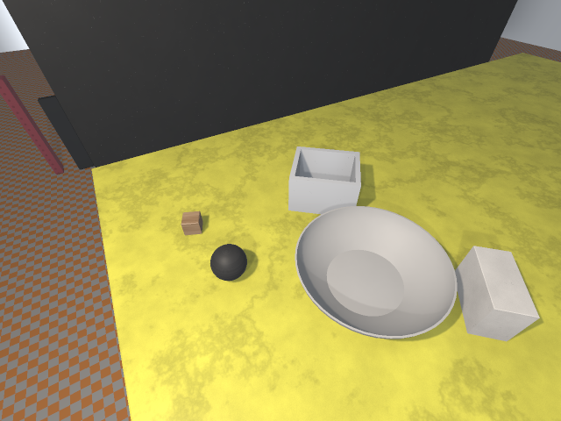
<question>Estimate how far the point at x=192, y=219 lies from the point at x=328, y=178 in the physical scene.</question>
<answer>around 27.0 cm</answer>
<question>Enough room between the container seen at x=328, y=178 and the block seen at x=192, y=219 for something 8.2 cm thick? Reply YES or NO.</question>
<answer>YES</answer>
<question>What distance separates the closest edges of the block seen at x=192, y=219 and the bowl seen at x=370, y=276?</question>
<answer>around 17.0 cm</answer>
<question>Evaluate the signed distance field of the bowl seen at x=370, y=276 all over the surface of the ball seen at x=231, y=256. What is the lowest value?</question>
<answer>around 7.2 cm</answer>
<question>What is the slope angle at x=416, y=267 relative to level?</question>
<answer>around 40 deg</answer>
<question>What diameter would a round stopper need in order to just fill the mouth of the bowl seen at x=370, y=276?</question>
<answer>around 19.7 cm</answer>
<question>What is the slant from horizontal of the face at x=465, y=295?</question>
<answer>around 90 deg</answer>
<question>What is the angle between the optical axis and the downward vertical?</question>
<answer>around 46 deg</answer>
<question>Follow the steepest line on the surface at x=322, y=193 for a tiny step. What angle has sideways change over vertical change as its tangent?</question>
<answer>around 0 deg</answer>
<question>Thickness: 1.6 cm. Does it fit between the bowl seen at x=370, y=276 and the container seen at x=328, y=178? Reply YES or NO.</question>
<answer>YES</answer>
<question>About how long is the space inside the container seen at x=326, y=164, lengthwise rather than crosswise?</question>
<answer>around 9.9 cm</answer>
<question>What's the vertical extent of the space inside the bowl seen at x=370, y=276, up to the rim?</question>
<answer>around 4.9 cm</answer>
